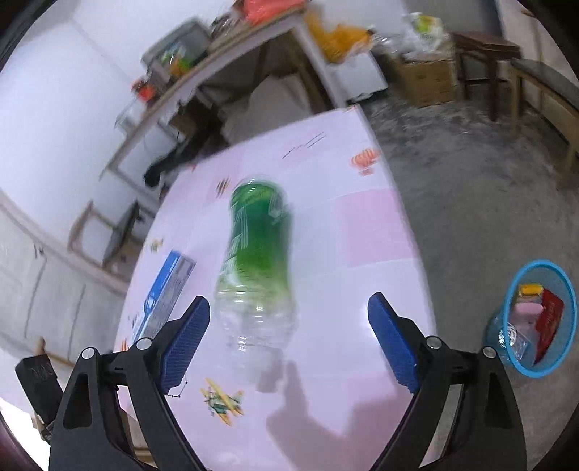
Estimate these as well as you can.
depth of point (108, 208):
120 centimeters
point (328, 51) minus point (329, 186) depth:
76 centimeters
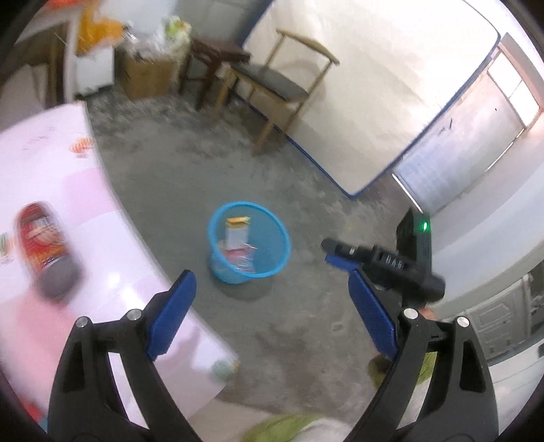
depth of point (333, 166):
136 centimeters
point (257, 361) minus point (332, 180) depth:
-81 centimeters
